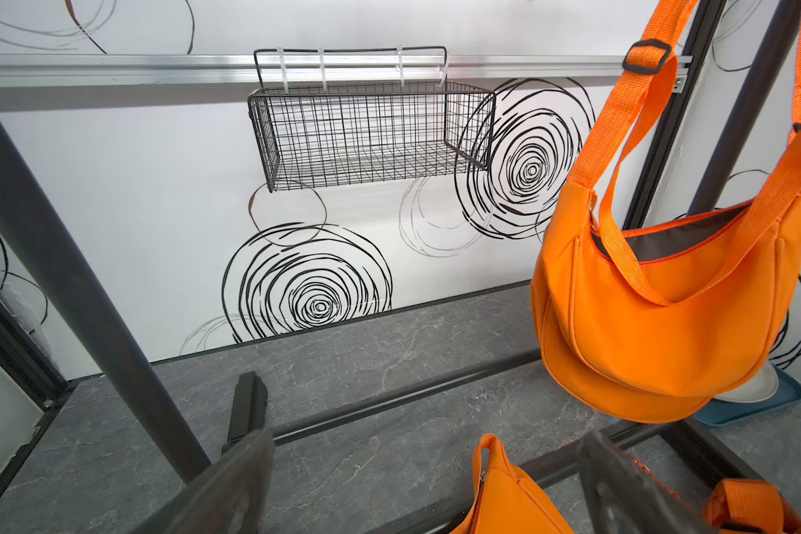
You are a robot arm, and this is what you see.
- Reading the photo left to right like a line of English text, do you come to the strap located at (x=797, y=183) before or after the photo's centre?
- After
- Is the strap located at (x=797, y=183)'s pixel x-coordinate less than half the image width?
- No
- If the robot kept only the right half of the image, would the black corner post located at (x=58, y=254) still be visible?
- No
